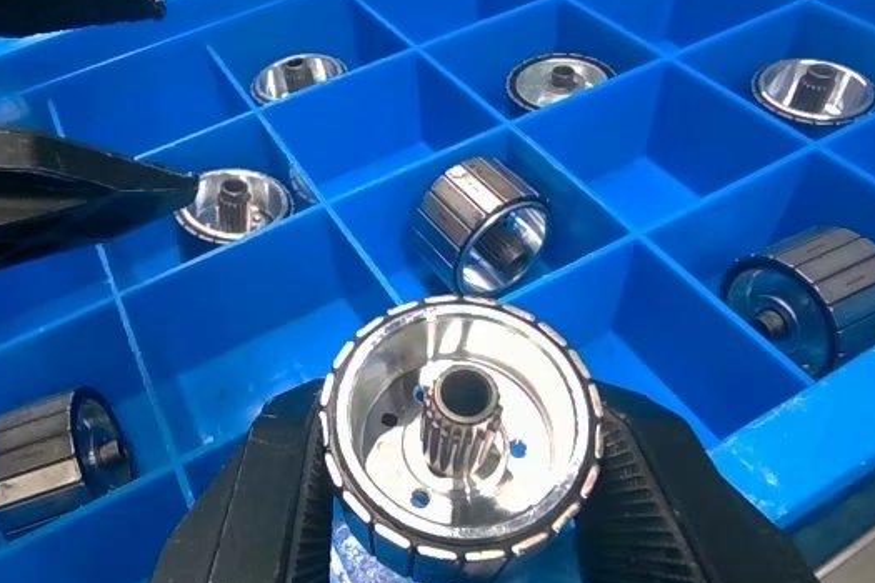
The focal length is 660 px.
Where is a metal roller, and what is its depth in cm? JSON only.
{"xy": [459, 433], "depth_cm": 7.8}
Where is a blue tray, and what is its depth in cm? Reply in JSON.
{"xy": [780, 443], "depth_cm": 9.7}
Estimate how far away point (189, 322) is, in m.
0.169
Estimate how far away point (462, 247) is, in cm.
16.5
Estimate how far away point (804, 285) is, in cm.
14.0
